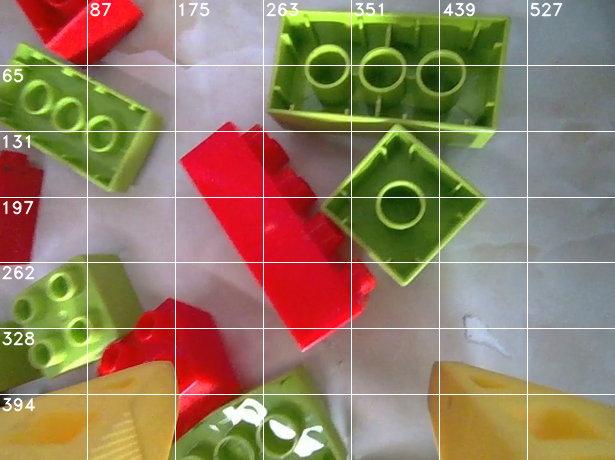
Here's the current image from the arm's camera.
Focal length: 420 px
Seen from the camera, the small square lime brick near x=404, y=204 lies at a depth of 0.118 meters.
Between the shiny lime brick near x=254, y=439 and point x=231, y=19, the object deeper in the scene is point x=231, y=19.
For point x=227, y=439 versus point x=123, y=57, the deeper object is point x=123, y=57.
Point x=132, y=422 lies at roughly 0.069 meters from the camera.
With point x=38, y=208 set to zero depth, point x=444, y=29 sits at -0.049 meters.
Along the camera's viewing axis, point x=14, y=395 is 0.163 meters out.
